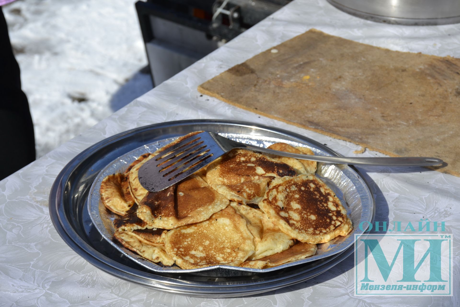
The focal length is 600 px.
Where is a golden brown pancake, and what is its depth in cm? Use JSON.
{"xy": [181, 204], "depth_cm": 67.5}
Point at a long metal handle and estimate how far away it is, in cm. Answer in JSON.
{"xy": [354, 159], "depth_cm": 72.2}
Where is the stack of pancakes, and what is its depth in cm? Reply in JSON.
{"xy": [227, 210], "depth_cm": 66.5}
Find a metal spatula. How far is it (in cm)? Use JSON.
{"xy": [221, 145], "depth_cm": 73.0}
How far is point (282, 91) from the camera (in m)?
0.961
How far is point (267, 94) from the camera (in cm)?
95.6
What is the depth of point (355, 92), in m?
0.951
